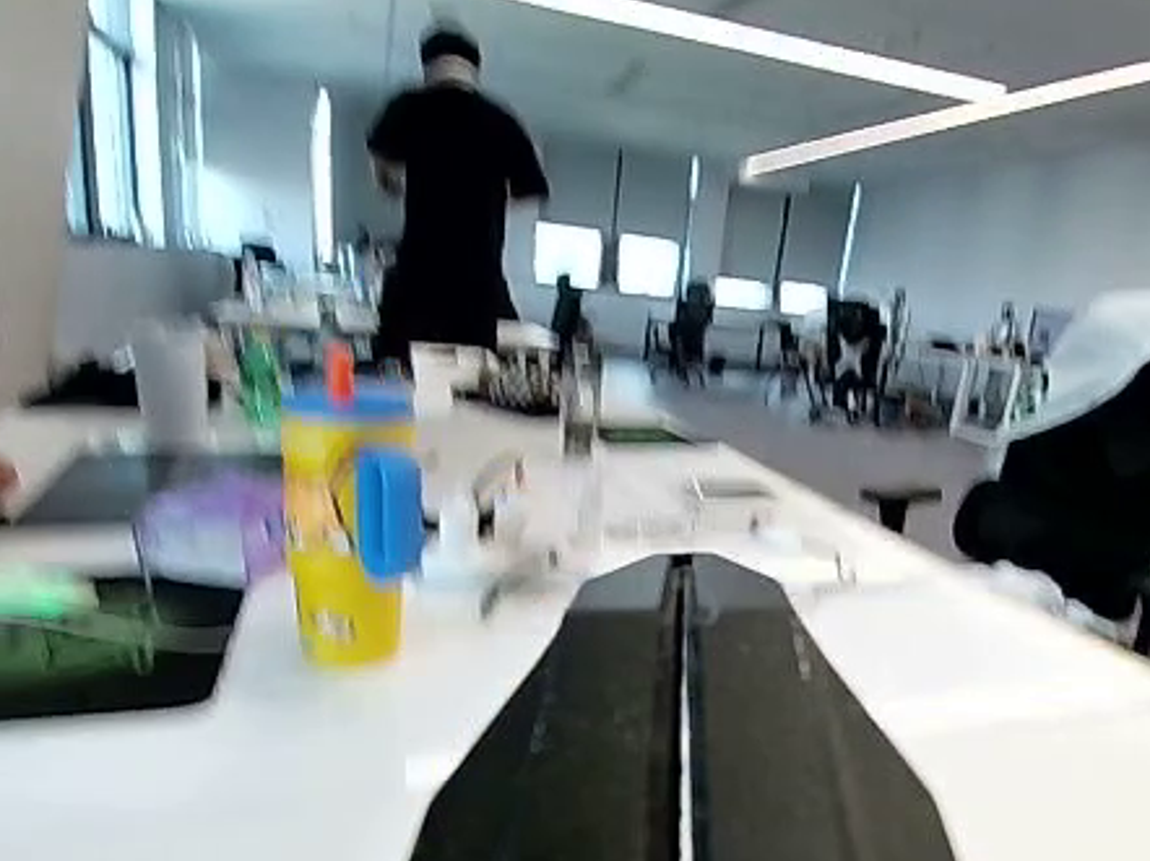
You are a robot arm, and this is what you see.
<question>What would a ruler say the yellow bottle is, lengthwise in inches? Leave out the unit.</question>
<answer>7.9</answer>
